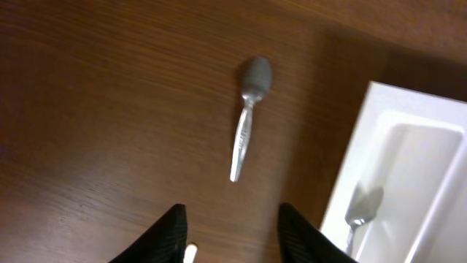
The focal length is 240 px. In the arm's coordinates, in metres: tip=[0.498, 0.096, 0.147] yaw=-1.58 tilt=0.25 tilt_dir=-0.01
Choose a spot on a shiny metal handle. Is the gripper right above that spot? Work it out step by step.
Shiny metal handle: pixel (244, 128)
Where the gripper would land: (233, 133)
Gap right in the image ~ 0.011 m
Gap up in the image ~ 0.007 m
Image right, in the arm's axes = (cos(yaw), sin(yaw)) = (cos(-1.58), sin(-1.58)) = (-0.009, -1.000)
Image up, in the arm's axes = (-sin(yaw), cos(yaw)) = (1.000, -0.009)
Move = gap right * image right + gap up * image up = 0.011 * (-0.009, -1.000) + 0.007 * (1.000, -0.009) = (0.007, -0.011) m
New position = tip + move = (0.498, 0.096) + (0.007, -0.011) = (0.505, 0.085) m
Distance to move = sqrt(0.007**2 + (-0.011)**2) = 0.013 m
Lined up (within 0.02 m)? 0.013 < 0.02, so yes
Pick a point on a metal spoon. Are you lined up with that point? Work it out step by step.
Metal spoon: pixel (258, 74)
Where the gripper would land: (233, 133)
Gap right in the image ~ 0.023 m
Gap up in the image ~ 0.060 m
Image right, in the arm's axes = (cos(yaw), sin(yaw)) = (cos(-1.58), sin(-1.58)) = (-0.009, -1.000)
Image up, in the arm's axes = (-sin(yaw), cos(yaw)) = (1.000, -0.009)
Move = gap right * image right + gap up * image up = 0.023 * (-0.009, -1.000) + 0.060 * (1.000, -0.009) = (0.060, -0.024) m
New position = tip + move = (0.498, 0.096) + (0.060, -0.024) = (0.558, 0.072) m
Distance to move = sqrt(0.060**2 + (-0.024)**2) = 0.065 m
Lined up (within 0.02 m)? 0.065 >= 0.02, so no
